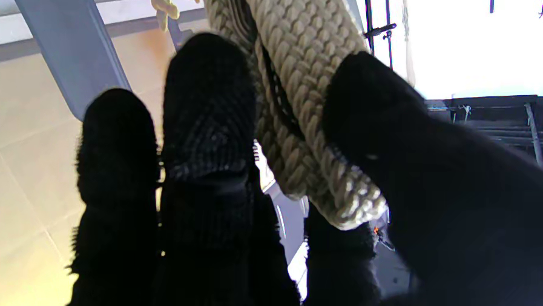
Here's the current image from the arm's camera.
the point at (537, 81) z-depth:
4.02 m
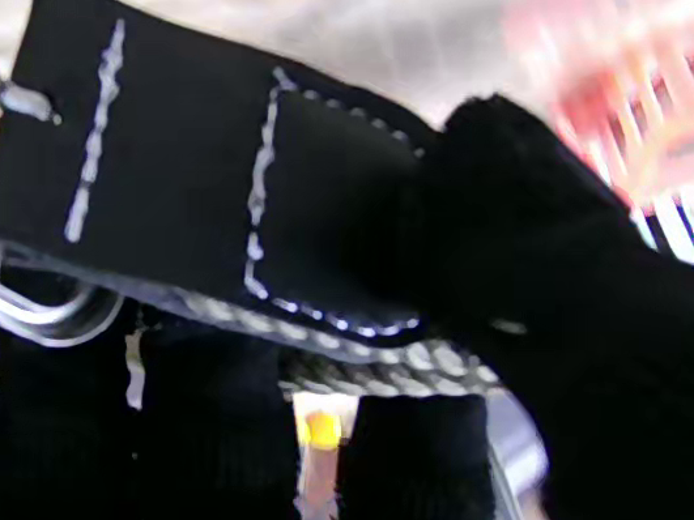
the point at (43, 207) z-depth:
0.07 m
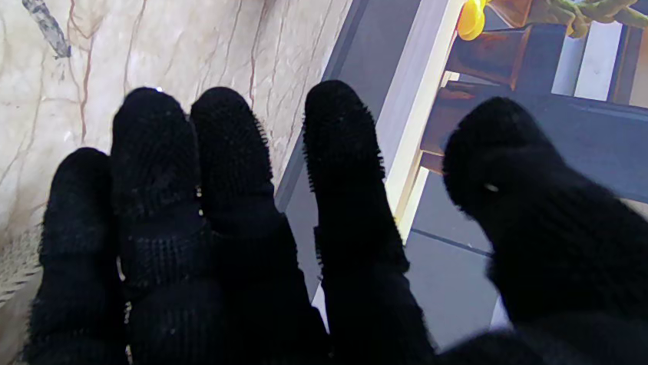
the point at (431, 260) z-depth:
0.42 m
